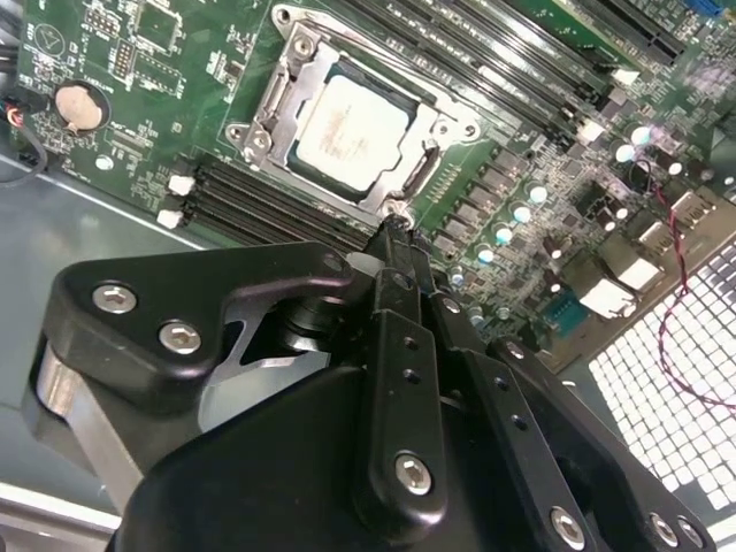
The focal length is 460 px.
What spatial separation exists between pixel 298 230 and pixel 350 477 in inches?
7.31

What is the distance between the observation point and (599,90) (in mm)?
191

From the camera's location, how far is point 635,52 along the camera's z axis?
188 mm

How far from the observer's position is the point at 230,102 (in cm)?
20.6

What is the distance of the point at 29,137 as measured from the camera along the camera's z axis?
0.200 m

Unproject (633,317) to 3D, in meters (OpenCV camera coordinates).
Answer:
(0.133, 0.022, 0.225)

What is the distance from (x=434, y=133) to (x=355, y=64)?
0.148 feet

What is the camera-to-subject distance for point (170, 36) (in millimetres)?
191

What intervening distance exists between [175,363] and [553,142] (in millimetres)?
186

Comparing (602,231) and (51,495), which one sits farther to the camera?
(602,231)

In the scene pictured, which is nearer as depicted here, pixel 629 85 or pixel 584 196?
pixel 629 85

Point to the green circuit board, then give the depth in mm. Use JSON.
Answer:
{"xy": [150, 68], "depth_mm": 199}

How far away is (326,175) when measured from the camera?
21.9 cm

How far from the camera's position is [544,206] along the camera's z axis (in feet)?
0.754

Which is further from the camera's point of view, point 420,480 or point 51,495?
point 51,495

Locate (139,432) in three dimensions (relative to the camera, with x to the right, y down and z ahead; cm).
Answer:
(-3.2, 2.3, 6.4)

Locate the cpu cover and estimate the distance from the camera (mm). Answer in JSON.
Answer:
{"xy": [443, 122], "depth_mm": 202}

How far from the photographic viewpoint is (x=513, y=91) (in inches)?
7.80
